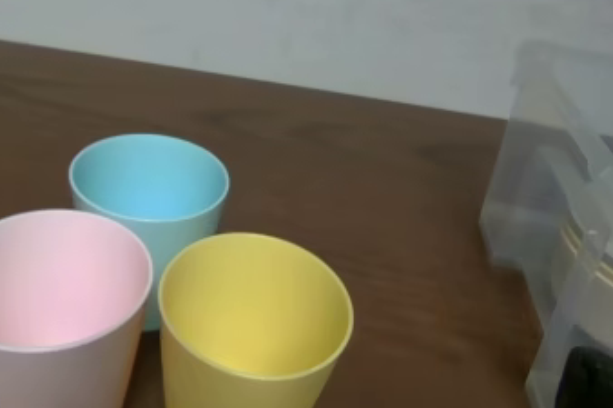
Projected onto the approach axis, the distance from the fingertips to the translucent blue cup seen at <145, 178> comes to 21.6 centimeters.
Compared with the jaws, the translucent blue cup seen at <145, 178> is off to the left.
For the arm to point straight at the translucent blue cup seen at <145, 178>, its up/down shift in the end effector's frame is 7.2 centimeters down.
